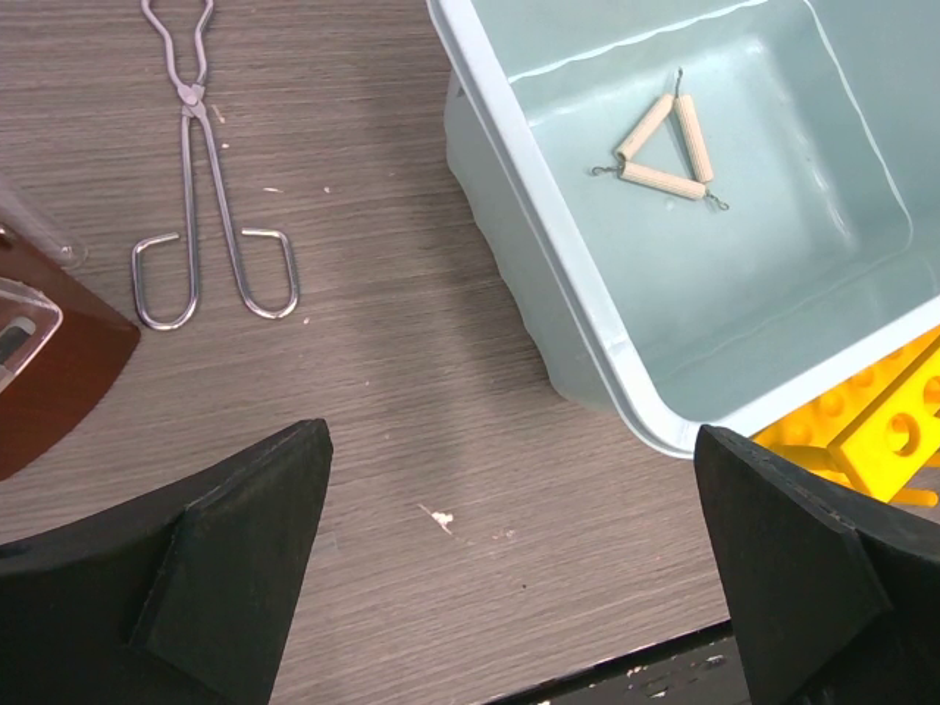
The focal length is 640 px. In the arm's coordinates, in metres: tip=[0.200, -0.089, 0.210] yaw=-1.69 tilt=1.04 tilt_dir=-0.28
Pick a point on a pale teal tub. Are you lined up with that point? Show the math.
Pale teal tub: at (917, 160)
Spot straight below the gripper: (415, 438)
Offset right in the image ≈ 0.288 m
Offset up in the image ≈ 0.164 m
Image right, in the arm's axes = (cos(yaw), sin(yaw)) = (cos(-1.69), sin(-1.69)) = (-0.119, -0.993)
Image up, in the arm's axes = (-sin(yaw), cos(yaw)) = (0.993, -0.119)
Move = offset right × image right + offset up × image up = 0.288 × (-0.119, -0.993) + 0.164 × (0.993, -0.119) = (0.129, -0.305) m
New position = tip + move = (0.200, -0.089) + (0.129, -0.305) = (0.329, -0.394) m
Distance to move = √(0.129² + (-0.305)²) = 0.331 m
Lined up (within 0.02 m)? 0.331 ≥ 0.02, so no
